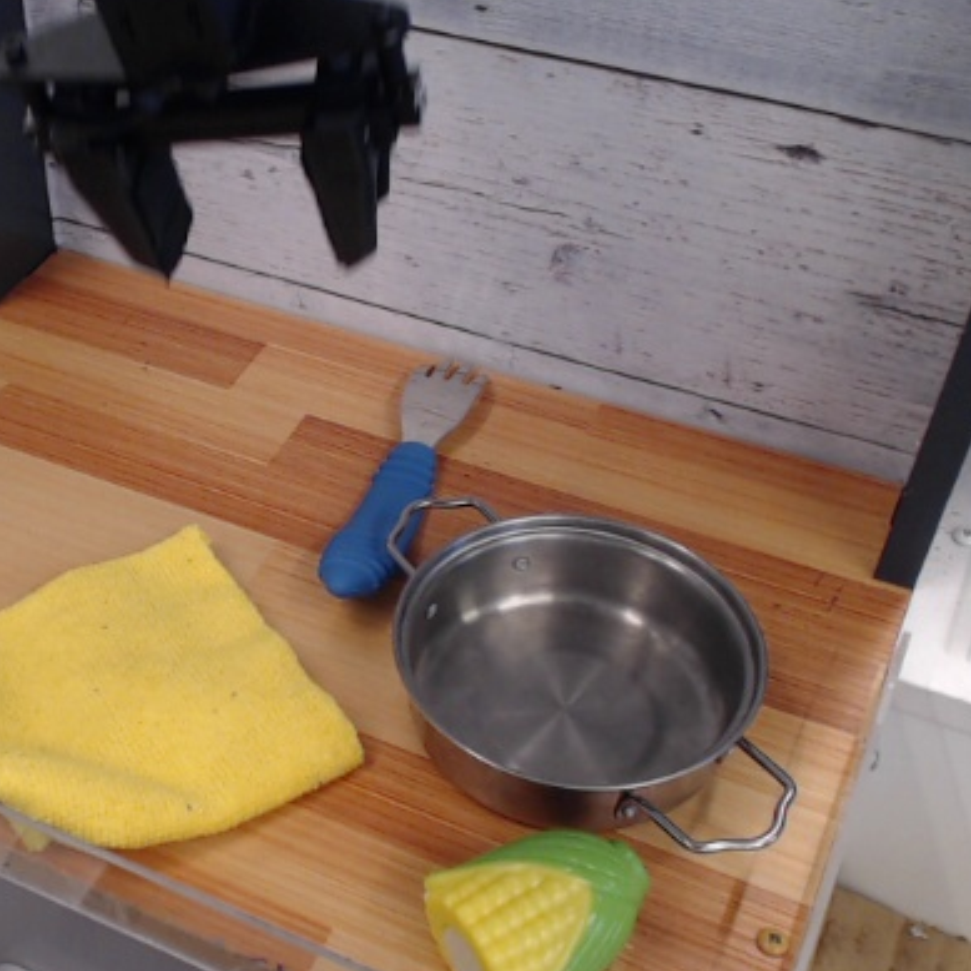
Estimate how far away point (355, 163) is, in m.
0.358
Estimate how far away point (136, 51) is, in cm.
34.8
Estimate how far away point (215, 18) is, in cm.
33.6
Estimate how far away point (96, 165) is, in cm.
37.8
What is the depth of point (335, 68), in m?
0.353
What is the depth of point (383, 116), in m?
0.356
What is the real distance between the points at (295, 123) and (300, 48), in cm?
2.4
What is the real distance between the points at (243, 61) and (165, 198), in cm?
6.8
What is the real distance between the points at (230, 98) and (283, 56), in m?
0.028
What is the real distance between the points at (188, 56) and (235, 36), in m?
0.012
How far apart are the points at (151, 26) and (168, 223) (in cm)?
7.6
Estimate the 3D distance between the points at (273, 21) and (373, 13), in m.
0.024
